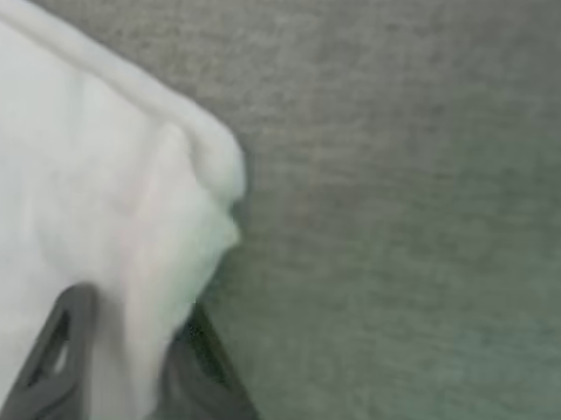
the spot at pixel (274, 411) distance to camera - 9.0 cm
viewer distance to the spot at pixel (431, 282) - 8.7 cm
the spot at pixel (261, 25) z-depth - 8.6 cm
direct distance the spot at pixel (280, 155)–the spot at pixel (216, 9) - 2.3 cm
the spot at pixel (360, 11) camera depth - 8.5 cm
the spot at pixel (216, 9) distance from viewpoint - 8.7 cm
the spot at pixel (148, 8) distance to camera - 8.8 cm
